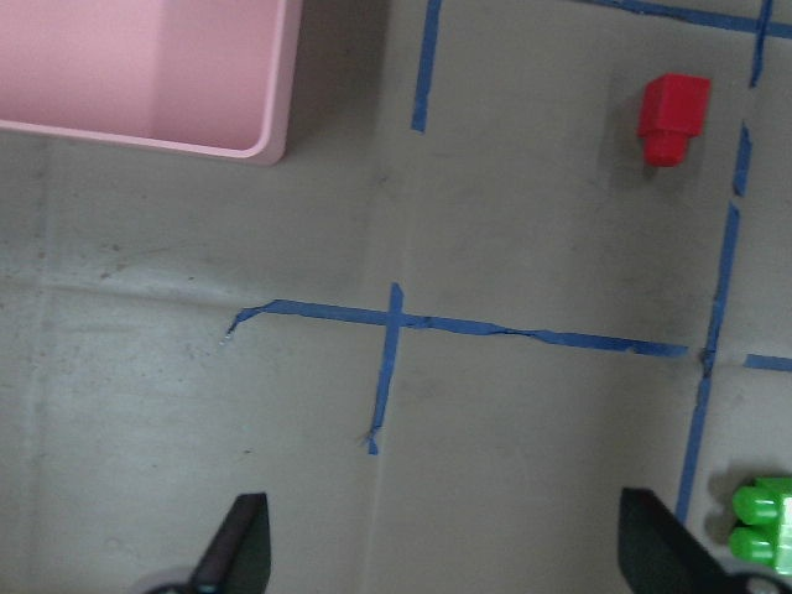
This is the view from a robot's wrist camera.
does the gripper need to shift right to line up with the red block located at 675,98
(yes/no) yes
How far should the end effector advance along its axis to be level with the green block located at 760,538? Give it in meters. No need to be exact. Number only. 0.24
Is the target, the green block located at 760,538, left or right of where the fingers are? right
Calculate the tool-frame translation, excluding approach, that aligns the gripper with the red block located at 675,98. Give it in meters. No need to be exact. 0.17 right and 0.16 up
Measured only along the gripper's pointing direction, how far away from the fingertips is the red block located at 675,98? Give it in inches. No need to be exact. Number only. 9
